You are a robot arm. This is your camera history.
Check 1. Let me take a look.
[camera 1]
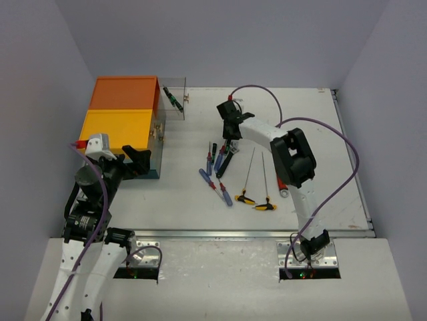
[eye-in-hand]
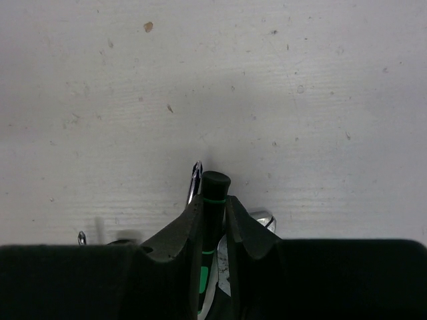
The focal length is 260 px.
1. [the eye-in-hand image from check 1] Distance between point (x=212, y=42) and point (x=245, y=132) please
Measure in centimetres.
6
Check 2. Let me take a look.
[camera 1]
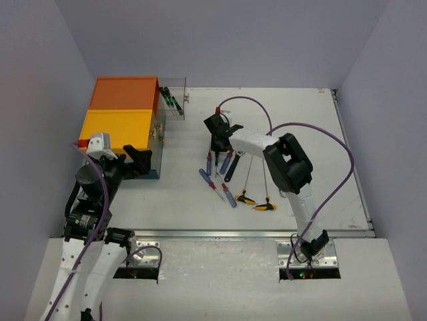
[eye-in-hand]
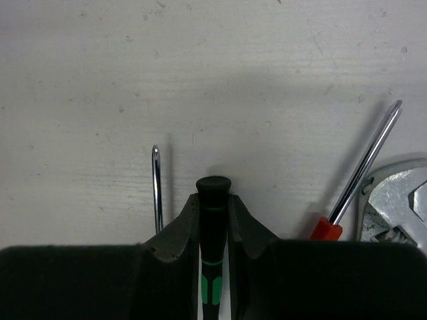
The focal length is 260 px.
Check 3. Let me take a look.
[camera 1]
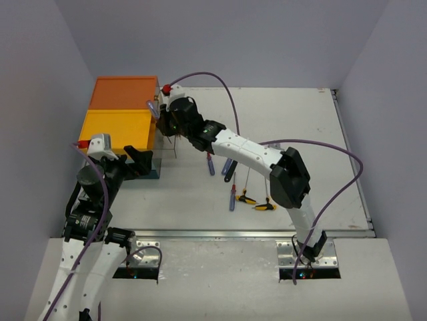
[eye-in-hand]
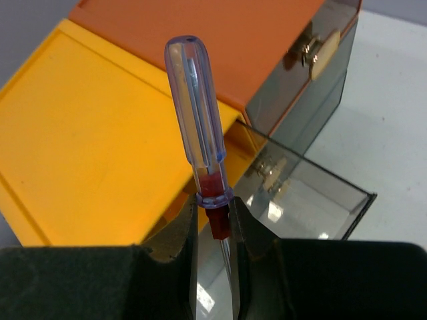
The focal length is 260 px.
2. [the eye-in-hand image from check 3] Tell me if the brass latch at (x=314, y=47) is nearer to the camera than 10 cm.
no
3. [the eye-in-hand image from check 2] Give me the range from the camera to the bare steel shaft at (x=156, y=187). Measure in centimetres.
15
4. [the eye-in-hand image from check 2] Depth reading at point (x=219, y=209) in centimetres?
14
